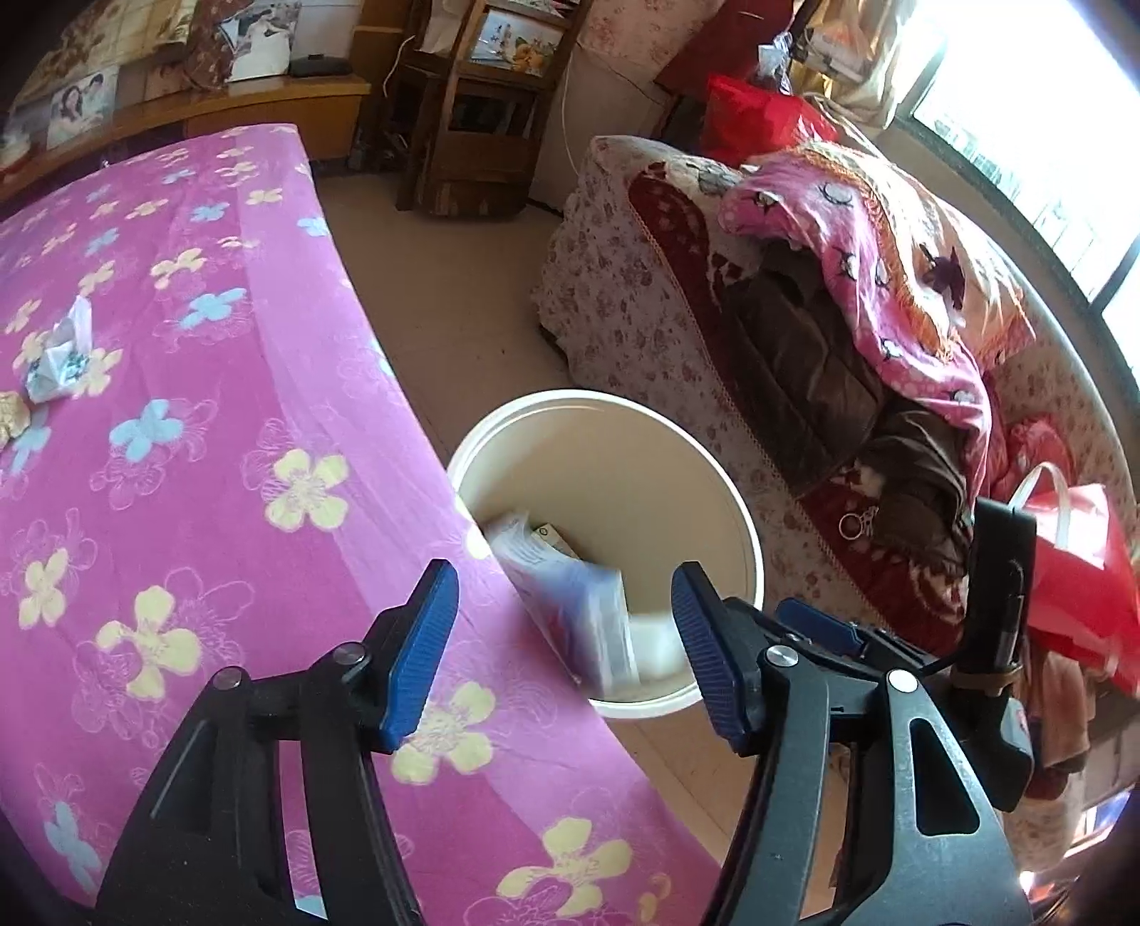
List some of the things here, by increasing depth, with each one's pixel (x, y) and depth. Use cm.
1. white trash bin: [629, 490], 44.3 cm
2. dark brown jacket: [813, 402], 46.3 cm
3. red shopping bag: [742, 120], 61.9 cm
4. floral sofa: [638, 256], 64.8 cm
5. wooden chair: [473, 131], 109.5 cm

